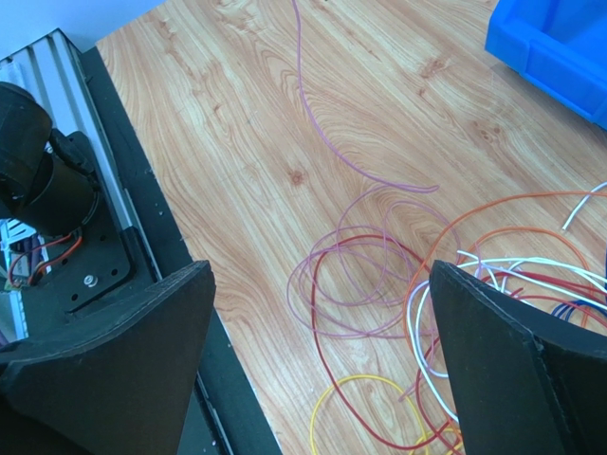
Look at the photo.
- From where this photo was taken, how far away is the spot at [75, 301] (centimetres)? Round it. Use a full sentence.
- The distance from the camera to the spot at [75, 301] is 36 centimeters.
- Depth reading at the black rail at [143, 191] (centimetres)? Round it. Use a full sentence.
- In this image, the depth of the black rail at [143, 191] is roughly 42 centimeters.
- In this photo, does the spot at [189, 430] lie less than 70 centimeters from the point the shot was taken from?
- Yes
